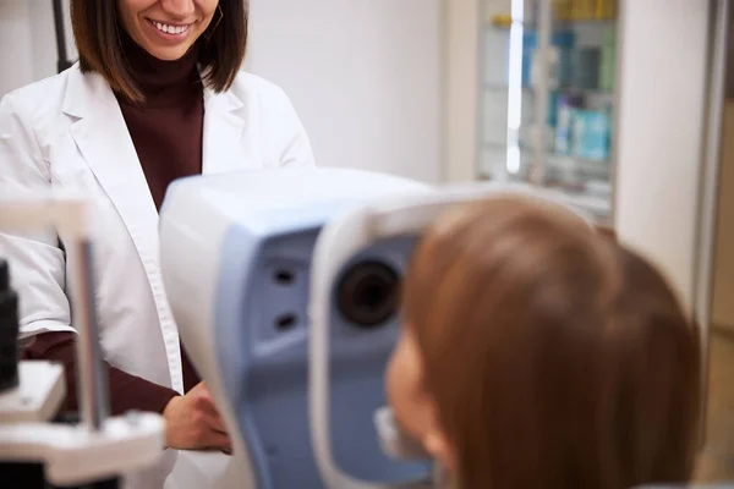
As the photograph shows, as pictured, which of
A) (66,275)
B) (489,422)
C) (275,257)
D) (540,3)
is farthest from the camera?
(540,3)

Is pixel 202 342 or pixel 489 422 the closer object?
pixel 489 422

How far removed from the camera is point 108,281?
1.08 meters

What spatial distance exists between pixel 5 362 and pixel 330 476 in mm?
236

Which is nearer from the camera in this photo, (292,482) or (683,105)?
(292,482)

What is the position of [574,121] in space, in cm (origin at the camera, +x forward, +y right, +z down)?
(327, 83, -49)

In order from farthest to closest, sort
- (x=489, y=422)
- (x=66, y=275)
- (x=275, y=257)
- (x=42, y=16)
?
(x=42, y=16) → (x=66, y=275) → (x=275, y=257) → (x=489, y=422)

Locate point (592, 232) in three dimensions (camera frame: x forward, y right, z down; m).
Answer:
(0.56, 0.15, -0.01)

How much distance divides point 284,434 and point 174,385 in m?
0.48

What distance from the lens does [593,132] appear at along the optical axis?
10.5 ft

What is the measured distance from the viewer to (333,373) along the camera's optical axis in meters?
0.64

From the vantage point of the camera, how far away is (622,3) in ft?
8.73

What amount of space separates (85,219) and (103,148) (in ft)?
2.25

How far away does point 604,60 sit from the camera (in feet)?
10.3

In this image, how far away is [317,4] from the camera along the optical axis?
321 cm

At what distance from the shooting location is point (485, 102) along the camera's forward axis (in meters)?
3.71

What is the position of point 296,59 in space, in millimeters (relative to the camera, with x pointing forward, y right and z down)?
(3201, -276, -728)

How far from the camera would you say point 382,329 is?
25.6 inches

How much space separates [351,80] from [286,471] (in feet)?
9.40

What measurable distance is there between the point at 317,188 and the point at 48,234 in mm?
510

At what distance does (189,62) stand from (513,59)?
2564 mm

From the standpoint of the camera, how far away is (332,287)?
0.60 meters

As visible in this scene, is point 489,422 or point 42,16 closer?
point 489,422
